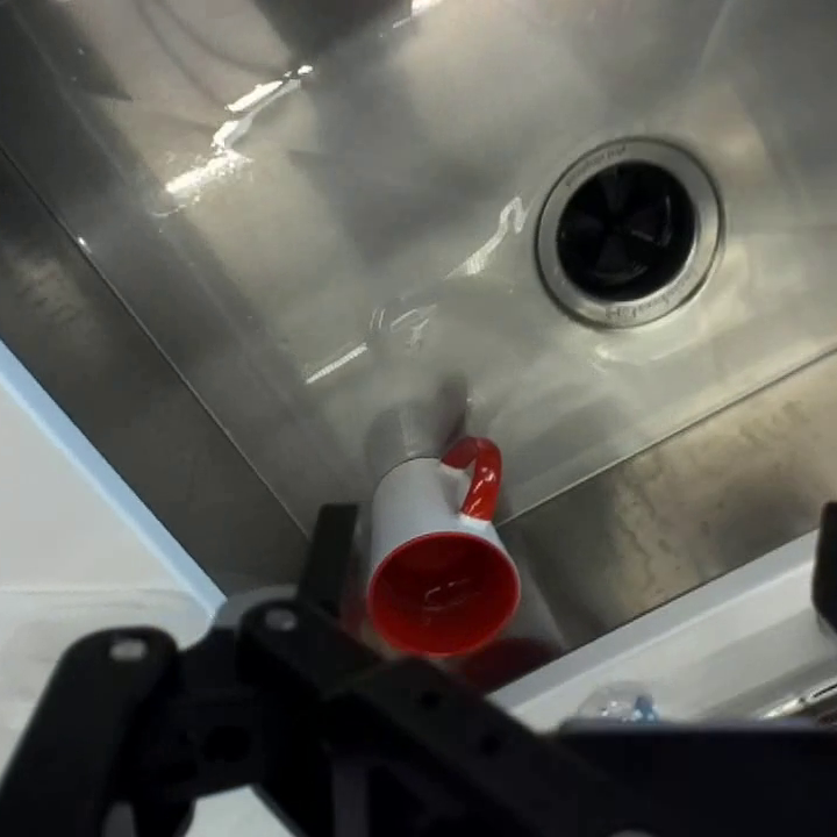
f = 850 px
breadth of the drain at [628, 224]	0.117 metres
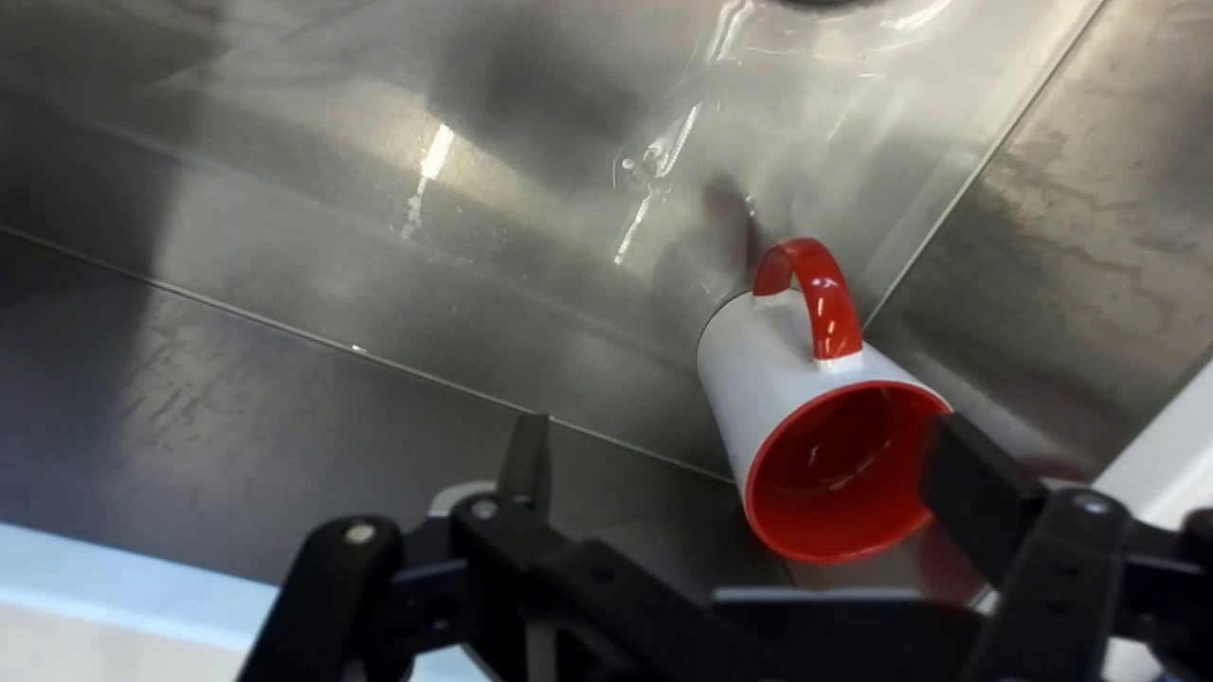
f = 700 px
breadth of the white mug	0.077 metres
